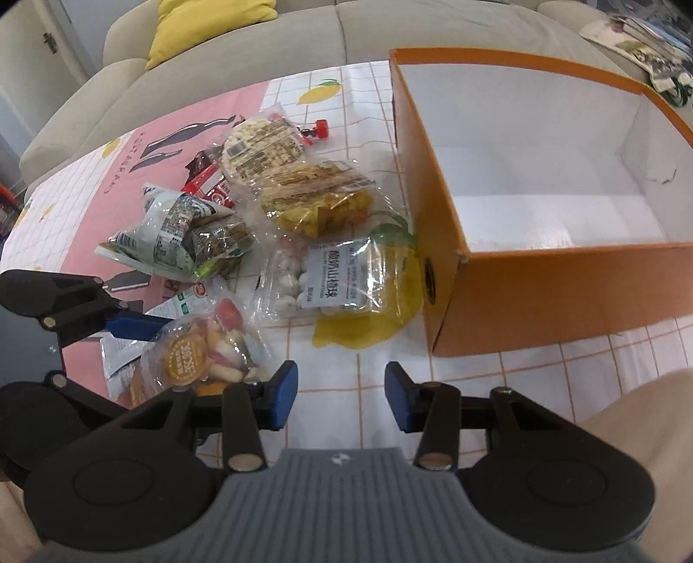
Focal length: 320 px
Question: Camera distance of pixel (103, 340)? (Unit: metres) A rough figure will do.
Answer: About 0.24 metres

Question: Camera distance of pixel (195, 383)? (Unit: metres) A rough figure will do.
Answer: About 0.16 metres

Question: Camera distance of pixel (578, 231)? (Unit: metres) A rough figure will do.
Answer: About 0.23 metres

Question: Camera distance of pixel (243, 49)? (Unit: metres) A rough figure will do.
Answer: About 0.57 metres

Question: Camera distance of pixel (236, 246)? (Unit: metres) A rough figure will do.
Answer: About 0.24 metres

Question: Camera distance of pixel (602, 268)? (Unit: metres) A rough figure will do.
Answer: About 0.11 metres

